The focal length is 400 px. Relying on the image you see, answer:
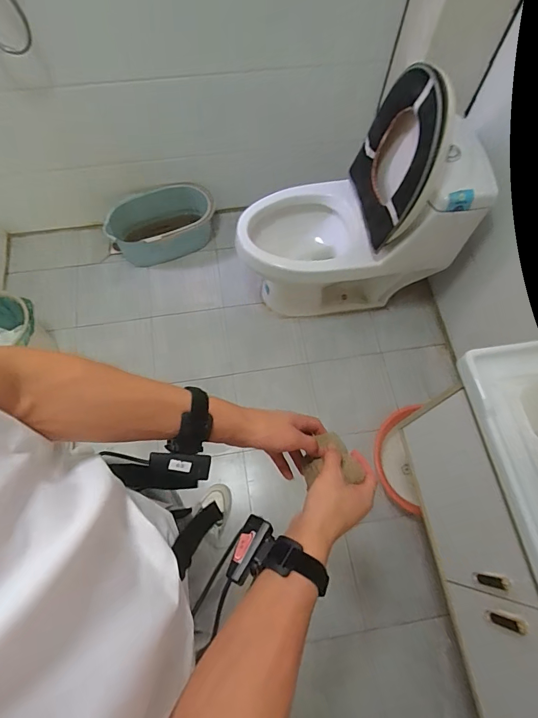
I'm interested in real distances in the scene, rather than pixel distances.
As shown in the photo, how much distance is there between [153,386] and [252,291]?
131.1cm

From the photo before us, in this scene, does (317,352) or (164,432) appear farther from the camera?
(317,352)

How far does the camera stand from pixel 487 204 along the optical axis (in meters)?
1.114

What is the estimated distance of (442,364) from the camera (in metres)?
1.678

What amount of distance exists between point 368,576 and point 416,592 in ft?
0.491

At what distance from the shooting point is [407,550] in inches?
51.71

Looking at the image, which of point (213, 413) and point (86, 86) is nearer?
point (213, 413)

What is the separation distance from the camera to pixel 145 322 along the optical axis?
1697 millimetres

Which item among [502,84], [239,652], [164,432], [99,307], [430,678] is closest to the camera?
[239,652]

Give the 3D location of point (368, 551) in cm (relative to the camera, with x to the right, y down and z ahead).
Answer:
(34.0, 65.5, 135.4)

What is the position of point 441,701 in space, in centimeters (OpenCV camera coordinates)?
(48.1, 95.3, 110.6)

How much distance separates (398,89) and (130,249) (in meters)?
1.121

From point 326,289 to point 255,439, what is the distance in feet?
3.979

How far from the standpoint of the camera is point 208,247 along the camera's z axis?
70.76 inches

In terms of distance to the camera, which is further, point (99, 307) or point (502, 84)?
point (99, 307)

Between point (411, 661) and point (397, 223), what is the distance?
4.197ft

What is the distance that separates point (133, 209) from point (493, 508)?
1.799 m

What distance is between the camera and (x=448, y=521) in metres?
1.275

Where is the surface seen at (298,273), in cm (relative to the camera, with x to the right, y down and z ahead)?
(9.9, -28.9, 134.2)

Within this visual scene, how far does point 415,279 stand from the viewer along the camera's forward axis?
1.466 metres

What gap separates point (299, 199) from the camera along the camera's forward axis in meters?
1.460

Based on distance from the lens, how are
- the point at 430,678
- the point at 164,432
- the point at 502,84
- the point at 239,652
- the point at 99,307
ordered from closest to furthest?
the point at 239,652 < the point at 164,432 < the point at 430,678 < the point at 502,84 < the point at 99,307

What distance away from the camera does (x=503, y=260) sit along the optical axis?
154.9 centimetres
